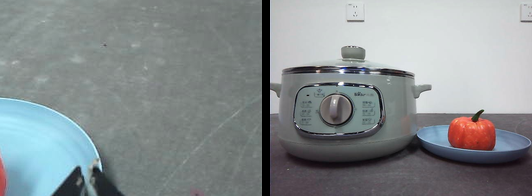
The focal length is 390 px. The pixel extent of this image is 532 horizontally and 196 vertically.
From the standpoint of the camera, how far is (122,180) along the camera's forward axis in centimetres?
30.5

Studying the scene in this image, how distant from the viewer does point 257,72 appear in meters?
0.47

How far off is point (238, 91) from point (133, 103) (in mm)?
116

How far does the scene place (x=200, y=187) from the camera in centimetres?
30.5

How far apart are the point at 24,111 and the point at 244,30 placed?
367mm

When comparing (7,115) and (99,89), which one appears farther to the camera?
(99,89)

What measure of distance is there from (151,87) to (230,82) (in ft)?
0.29

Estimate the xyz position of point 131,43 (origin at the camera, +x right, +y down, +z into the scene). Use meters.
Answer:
(0.001, -0.073, 0.523)

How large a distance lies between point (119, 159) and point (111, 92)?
0.351ft

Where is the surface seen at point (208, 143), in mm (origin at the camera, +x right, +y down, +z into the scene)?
(67, 40, 352)

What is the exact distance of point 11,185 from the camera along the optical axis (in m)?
0.29

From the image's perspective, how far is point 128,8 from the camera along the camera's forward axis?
0.64m

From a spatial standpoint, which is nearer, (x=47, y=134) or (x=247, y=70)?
(x=47, y=134)

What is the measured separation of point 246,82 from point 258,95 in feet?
0.09

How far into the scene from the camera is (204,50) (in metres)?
0.52

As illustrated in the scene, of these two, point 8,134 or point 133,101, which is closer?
point 8,134

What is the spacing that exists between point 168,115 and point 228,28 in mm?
254

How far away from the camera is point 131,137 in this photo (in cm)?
35.1

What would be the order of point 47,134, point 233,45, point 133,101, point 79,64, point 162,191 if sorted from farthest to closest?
point 233,45 > point 79,64 > point 133,101 > point 47,134 > point 162,191

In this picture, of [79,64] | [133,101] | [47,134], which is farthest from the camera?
[79,64]

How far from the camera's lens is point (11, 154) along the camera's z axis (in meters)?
0.32

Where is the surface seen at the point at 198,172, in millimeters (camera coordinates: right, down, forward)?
(53, 60, 319)

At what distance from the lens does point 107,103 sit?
0.40 metres
